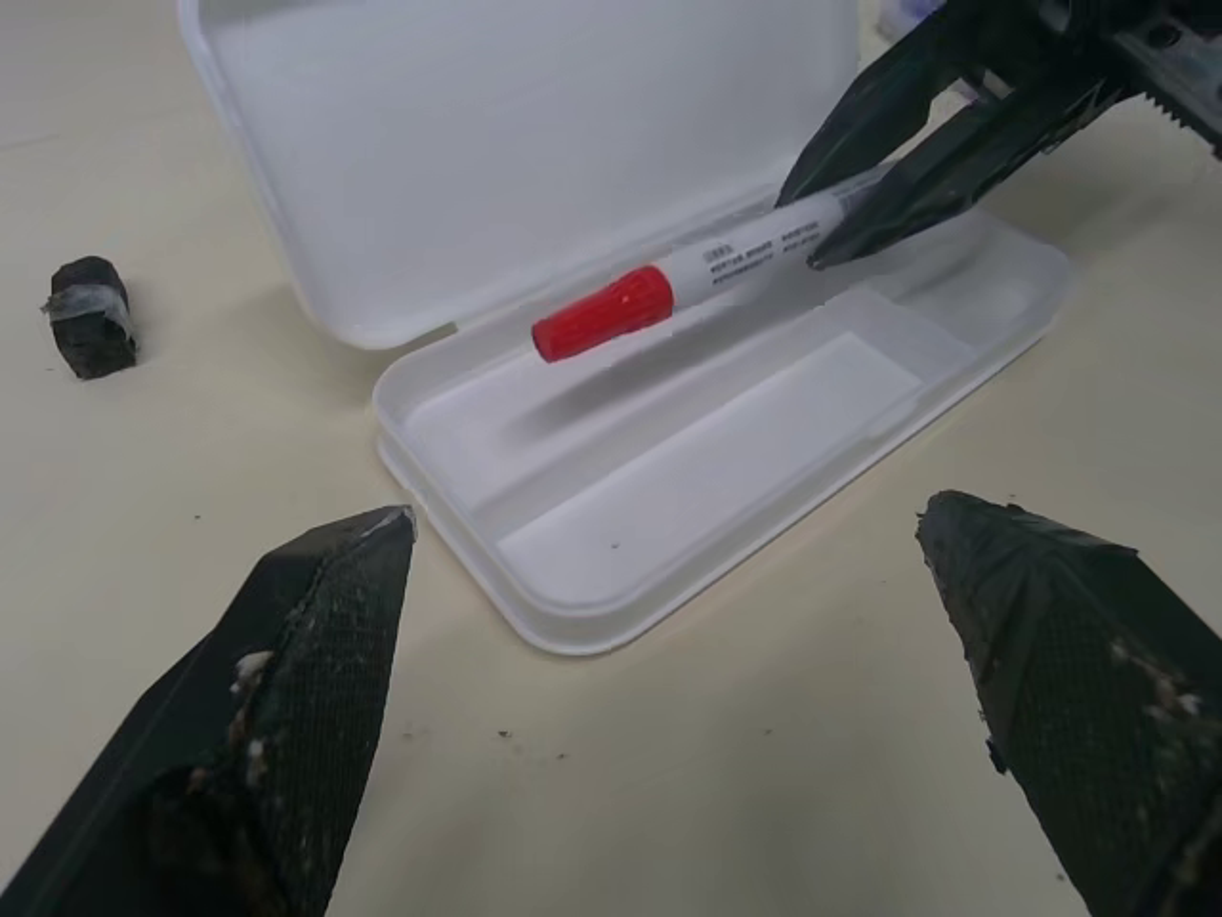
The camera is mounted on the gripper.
How wide is the slim white-barrelled red marker located at <707, 268> where the fingers would close on it?
A: 2.5 cm
B: 1.3 cm
C: 5.0 cm
D: 9.8 cm
B
